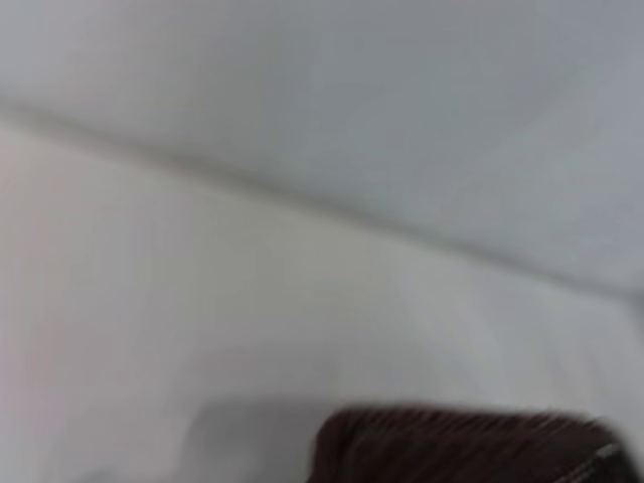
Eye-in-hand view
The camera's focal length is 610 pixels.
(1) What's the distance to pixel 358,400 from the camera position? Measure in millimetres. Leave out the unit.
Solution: 415
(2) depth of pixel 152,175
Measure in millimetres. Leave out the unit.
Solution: 398
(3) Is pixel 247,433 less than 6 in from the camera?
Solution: nope
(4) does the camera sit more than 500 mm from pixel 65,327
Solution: nope
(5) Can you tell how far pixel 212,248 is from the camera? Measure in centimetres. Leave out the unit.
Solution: 39.5
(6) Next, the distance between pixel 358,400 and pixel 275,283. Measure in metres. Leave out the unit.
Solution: 0.098
